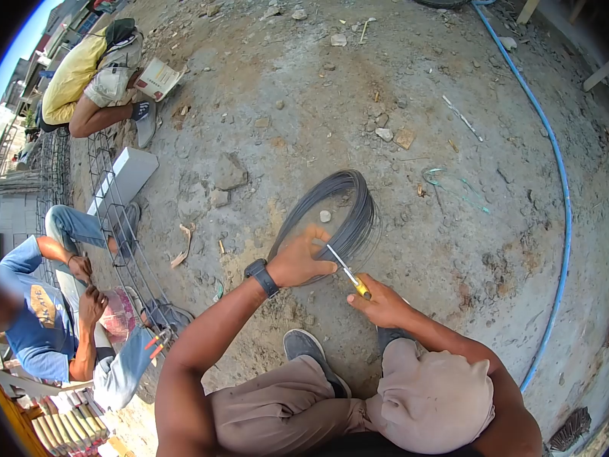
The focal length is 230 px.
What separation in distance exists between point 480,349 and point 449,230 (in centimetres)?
37.2

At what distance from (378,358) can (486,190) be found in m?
0.605

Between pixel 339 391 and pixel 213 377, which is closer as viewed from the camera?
pixel 339 391

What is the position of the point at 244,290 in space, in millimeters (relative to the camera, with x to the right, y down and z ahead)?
(-99, 99, 364)

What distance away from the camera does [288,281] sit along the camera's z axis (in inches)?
15.35

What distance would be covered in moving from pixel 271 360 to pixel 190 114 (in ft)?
3.470

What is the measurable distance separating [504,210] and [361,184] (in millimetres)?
507

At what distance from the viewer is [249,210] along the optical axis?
767 millimetres

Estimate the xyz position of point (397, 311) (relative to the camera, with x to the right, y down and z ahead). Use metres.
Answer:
(0.160, 0.144, 0.367)

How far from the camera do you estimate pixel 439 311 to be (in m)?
0.546

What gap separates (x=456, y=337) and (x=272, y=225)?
59.0 cm

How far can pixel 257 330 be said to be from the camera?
68.1 cm

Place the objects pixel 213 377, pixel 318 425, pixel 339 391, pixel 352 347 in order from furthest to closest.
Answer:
pixel 213 377 > pixel 352 347 > pixel 339 391 > pixel 318 425

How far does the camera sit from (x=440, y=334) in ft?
1.079

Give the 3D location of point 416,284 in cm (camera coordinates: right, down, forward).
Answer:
(30.6, 15.5, 58.0)

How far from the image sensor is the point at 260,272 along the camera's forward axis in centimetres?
37.6

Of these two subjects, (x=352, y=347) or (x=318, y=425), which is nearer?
(x=318, y=425)

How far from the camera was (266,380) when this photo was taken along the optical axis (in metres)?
0.385

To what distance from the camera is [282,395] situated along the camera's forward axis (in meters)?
0.331

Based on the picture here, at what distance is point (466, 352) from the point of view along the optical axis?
28.6 cm

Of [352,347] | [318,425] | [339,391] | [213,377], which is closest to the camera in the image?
[318,425]

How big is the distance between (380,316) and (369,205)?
0.749 ft

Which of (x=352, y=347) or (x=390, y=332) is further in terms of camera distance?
(x=352, y=347)
